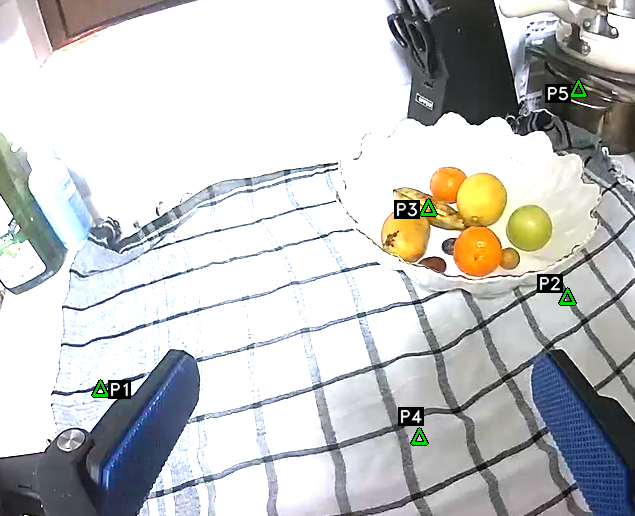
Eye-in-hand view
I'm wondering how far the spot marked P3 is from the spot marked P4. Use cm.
24.5 cm

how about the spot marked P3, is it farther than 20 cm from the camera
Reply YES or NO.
YES

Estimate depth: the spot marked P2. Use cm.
36.0 cm

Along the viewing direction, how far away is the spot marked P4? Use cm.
29.7 cm

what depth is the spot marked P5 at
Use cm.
48.0 cm

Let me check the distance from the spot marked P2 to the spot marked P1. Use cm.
48.1 cm

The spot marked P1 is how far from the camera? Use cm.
36.7 cm

